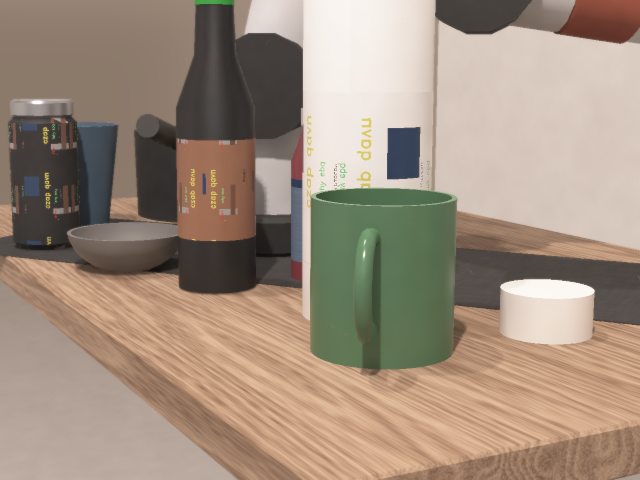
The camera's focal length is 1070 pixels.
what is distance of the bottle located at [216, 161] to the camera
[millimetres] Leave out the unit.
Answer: 793
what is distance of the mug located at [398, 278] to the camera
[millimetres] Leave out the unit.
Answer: 610
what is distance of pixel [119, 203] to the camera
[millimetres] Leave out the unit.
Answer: 1311
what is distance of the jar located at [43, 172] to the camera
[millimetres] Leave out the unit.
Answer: 968
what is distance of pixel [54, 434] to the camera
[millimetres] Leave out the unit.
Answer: 2870
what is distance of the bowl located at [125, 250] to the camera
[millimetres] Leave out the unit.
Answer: 860
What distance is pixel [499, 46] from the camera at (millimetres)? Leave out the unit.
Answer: 1441
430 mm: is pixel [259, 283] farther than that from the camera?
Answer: Yes
